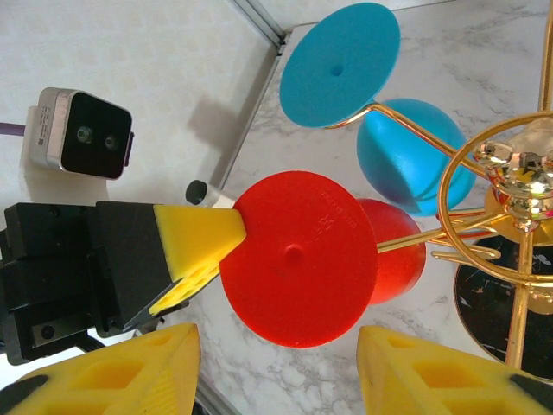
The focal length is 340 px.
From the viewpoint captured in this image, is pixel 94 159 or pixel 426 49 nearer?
pixel 94 159

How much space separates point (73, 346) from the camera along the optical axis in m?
0.158

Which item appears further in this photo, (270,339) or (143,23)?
(143,23)

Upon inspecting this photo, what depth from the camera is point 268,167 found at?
648 mm

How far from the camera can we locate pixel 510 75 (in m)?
0.427

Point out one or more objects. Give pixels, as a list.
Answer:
- blue glass (339, 54)

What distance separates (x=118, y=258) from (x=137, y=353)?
9.2 centimetres

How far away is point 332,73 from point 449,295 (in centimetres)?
31.7

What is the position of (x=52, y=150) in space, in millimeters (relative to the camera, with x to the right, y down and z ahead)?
(-109, -29, 165)

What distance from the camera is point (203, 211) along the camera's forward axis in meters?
0.153

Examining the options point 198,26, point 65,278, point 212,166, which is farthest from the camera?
point 212,166

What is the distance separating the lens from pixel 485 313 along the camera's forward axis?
34.8cm

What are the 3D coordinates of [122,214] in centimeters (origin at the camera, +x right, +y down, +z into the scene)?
(-7.0, 0.2, 15.5)

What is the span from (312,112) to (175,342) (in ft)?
0.471

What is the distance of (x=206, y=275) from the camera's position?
0.567ft

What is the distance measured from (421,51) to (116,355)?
0.586 metres

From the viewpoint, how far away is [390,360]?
0.228ft

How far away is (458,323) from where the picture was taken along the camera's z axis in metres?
0.377
